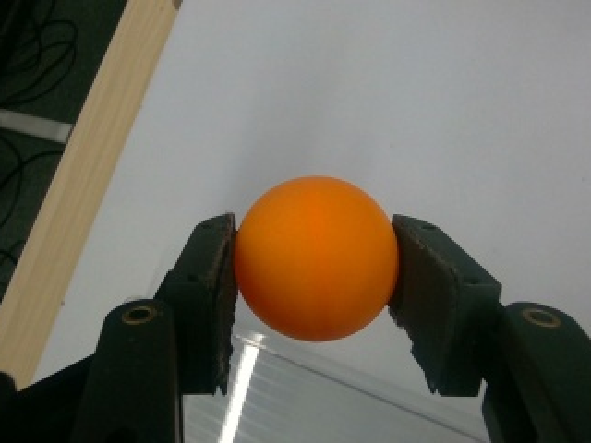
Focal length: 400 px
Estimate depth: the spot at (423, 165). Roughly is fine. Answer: 31 centimeters
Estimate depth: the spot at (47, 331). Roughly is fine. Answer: 39 centimeters
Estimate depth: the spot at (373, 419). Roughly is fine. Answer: 27 centimeters
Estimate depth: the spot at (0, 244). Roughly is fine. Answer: 135 centimeters
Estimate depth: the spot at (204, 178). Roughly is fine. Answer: 36 centimeters
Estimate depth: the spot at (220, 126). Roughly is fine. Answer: 37 centimeters
